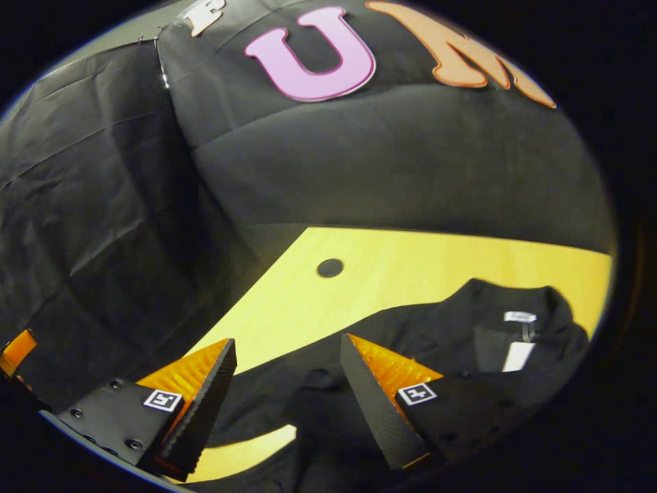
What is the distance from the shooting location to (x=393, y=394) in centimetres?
7.3

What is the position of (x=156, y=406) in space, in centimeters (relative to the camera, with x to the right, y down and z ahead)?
(-5.6, 6.3, 4.0)

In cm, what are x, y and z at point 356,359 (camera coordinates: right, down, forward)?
(2.0, 7.6, 12.0)

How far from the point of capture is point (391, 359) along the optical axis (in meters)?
0.105

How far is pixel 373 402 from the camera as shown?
0.082m

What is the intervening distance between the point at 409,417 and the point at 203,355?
0.111 metres

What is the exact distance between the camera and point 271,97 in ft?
1.112

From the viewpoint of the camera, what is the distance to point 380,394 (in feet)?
0.253

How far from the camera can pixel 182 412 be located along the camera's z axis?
0.047 metres

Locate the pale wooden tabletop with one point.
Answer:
[394, 267]

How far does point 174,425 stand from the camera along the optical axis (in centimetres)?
3.7

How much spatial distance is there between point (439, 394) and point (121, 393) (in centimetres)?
12.7

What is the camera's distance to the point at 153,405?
0.040m
